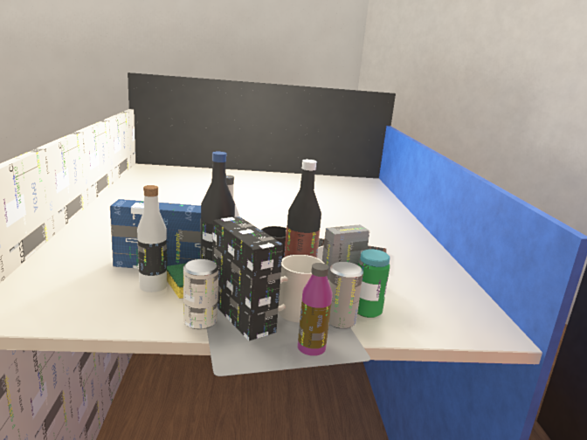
the depth at the jar at (373,282)?
[a] 2.45 metres
[b] 1.53 metres
[c] 3.92 metres
[d] 0.95 metres
[d]
Could you estimate how far the can at (344,293) is from the camera?
[a] 0.43 metres
[b] 0.91 metres
[c] 1.93 metres
[d] 0.20 metres
[b]
Which of these is closer to the viewer: the spot at (303,239) or the spot at (325,372)?
[a] the spot at (325,372)
[b] the spot at (303,239)
[b]
How far would I have to move to get from the bottle at (304,216) to the can at (344,293) in a straight line?
[a] 0.19 metres
[b] 0.41 metres
[a]
Could you tell me how far apart the spot at (303,239) and the spot at (97,237) really are?
[a] 1.14 metres
[b] 0.61 metres
[b]
